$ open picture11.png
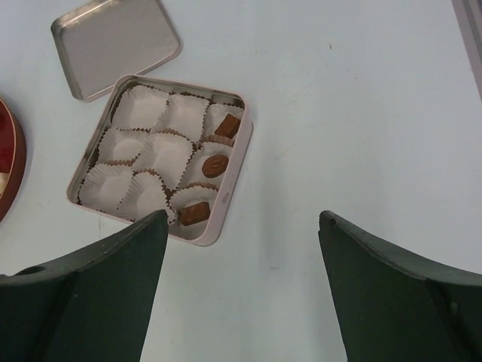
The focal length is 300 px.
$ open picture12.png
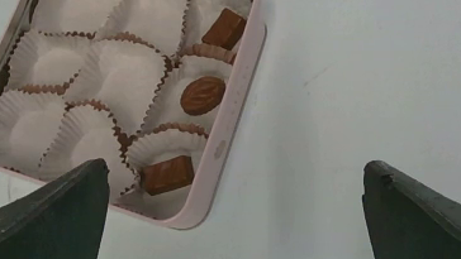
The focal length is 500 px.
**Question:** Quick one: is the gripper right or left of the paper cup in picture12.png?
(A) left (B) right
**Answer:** (B) right

